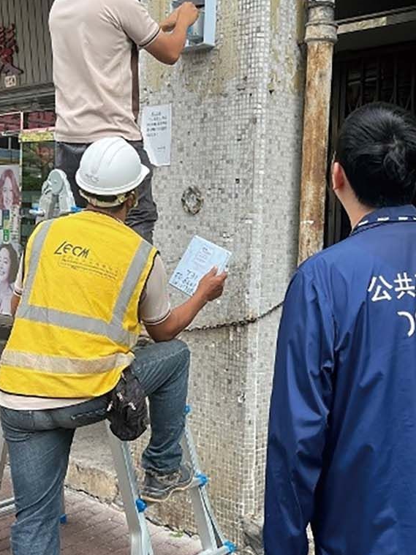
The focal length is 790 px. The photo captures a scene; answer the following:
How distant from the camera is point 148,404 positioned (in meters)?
3.39

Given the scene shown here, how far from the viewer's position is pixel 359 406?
1852mm

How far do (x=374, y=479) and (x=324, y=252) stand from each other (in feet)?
1.79

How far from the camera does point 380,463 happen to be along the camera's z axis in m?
1.84

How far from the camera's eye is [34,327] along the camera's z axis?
2826mm

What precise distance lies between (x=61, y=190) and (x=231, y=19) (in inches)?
47.6

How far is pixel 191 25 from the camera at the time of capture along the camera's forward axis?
391 cm

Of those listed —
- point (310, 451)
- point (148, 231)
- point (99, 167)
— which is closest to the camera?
point (310, 451)

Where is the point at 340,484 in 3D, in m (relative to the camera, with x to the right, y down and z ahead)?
(0.32, 0.49, 1.89)

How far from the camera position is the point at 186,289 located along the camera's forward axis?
4011 millimetres

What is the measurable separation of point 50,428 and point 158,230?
1.66 meters

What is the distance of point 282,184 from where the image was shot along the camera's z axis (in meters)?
3.89

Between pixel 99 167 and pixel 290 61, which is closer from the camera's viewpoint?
pixel 99 167

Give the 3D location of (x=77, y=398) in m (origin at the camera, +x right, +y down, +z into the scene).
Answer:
(-0.46, 0.43, 2.82)

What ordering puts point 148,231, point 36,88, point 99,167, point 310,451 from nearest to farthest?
1. point 310,451
2. point 99,167
3. point 148,231
4. point 36,88

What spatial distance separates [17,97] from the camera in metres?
9.03

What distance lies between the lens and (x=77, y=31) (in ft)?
11.1

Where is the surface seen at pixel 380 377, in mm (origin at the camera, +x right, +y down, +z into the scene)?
(402, 233, 1834)

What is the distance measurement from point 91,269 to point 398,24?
338cm

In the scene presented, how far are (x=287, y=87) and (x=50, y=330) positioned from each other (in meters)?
1.83

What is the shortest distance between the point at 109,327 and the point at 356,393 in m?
1.20

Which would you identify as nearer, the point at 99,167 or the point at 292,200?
the point at 99,167

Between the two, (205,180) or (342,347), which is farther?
(205,180)
